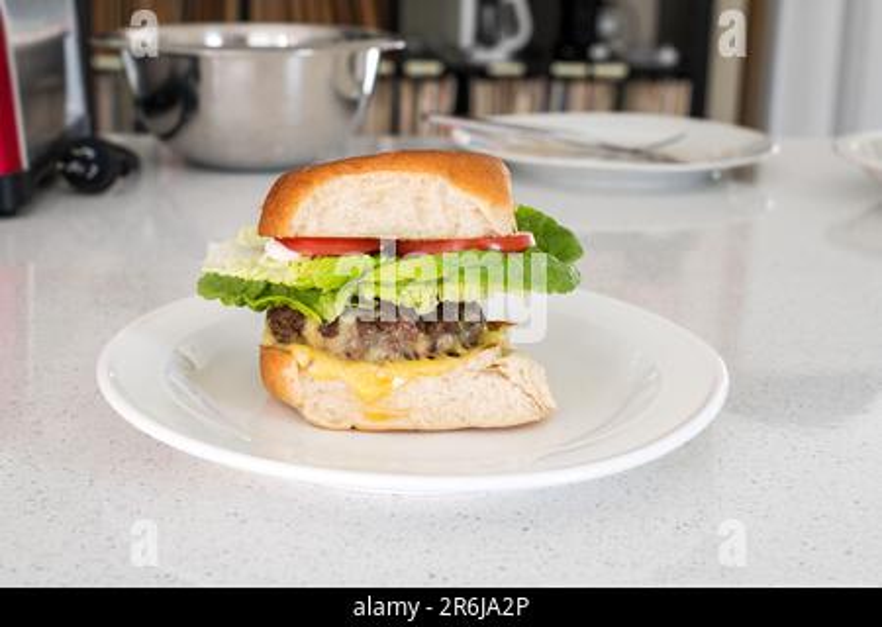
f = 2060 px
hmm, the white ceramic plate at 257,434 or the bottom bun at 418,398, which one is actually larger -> white ceramic plate
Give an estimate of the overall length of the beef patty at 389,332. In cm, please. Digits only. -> 9.4
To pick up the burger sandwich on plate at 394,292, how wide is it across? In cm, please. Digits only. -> 14.9
